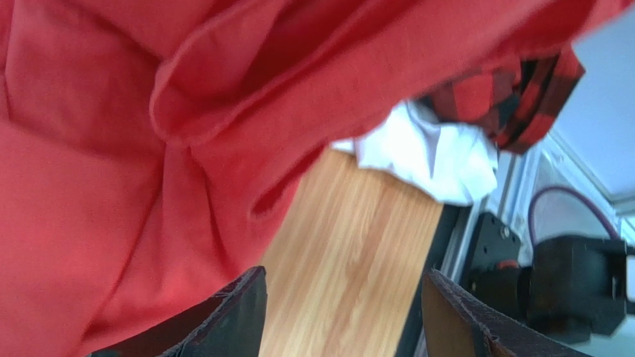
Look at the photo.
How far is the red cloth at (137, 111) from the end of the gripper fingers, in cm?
Looks like 21 centimetres.

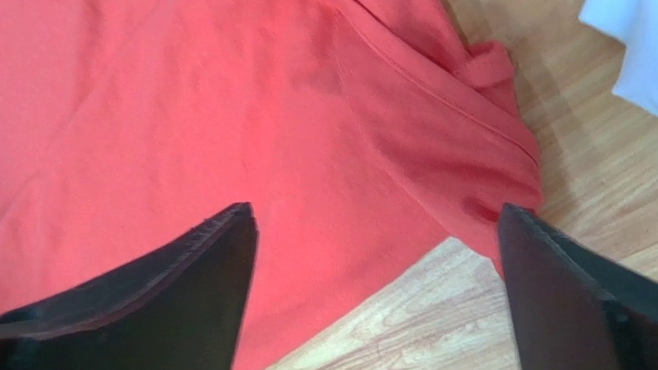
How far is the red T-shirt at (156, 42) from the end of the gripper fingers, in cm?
Looks like 20 centimetres.

